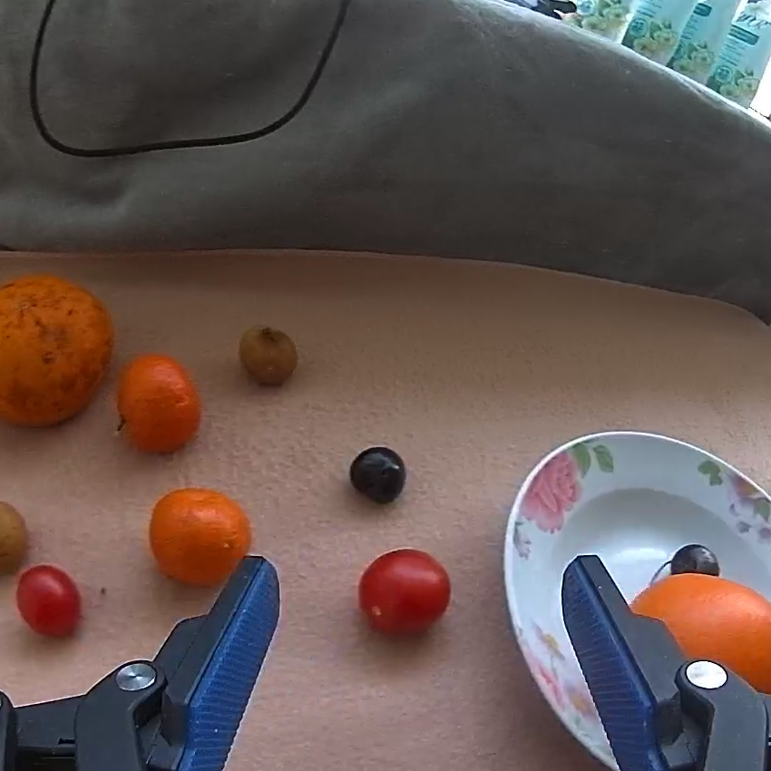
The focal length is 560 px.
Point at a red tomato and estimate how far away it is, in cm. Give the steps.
Location: (404, 594)
Endpoints: (358, 591), (449, 591)
Size in the image = 449 − 358 = 91 px
Physical size ≈ 3.2 cm
Distance from the camera = focal length × physical size ÷ size in the image = 560 × 3.2 ÷ 91 = 19.7 cm
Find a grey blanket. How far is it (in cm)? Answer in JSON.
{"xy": [464, 123], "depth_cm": 28.3}
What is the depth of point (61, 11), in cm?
17.7
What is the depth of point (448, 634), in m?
0.201
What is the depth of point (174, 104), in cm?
24.1
